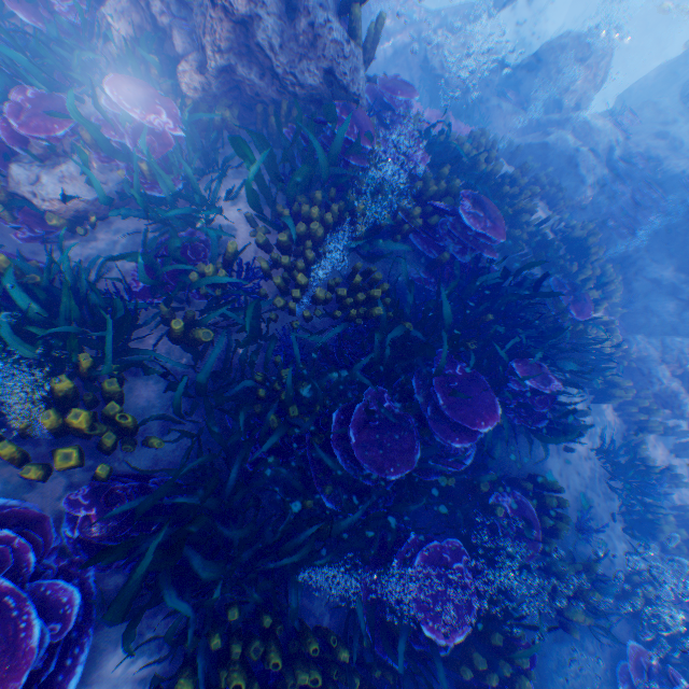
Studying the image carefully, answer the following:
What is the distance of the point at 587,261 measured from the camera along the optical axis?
8.58 m

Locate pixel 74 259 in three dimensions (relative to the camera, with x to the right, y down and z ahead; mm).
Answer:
(-3575, -1120, 4566)

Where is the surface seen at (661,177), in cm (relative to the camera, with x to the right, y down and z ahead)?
(1069, -565, 1162)

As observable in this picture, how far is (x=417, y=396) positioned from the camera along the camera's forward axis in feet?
15.3

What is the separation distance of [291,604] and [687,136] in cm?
1886

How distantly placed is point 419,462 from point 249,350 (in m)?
2.75

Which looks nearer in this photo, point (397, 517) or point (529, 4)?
point (397, 517)

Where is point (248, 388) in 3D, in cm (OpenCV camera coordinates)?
(-127, 57, 454)

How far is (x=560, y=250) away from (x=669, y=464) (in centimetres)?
605

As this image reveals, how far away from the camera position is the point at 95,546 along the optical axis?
11.0ft

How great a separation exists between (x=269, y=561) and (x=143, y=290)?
3.64 metres

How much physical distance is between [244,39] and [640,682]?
1107 cm

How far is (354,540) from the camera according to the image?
430 centimetres

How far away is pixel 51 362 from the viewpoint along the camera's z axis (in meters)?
3.68

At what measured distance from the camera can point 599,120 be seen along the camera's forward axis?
11.8 meters

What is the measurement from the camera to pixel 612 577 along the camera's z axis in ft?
21.0

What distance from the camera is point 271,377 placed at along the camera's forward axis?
189 inches

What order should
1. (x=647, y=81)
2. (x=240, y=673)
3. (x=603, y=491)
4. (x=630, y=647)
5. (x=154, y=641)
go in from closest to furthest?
(x=240, y=673)
(x=154, y=641)
(x=630, y=647)
(x=603, y=491)
(x=647, y=81)

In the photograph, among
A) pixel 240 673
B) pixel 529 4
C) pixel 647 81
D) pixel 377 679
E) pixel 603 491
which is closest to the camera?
pixel 240 673

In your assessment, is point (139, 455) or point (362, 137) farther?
point (362, 137)

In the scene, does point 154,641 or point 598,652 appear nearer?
point 154,641

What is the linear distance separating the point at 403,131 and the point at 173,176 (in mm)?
3634

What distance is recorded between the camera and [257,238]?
480 centimetres
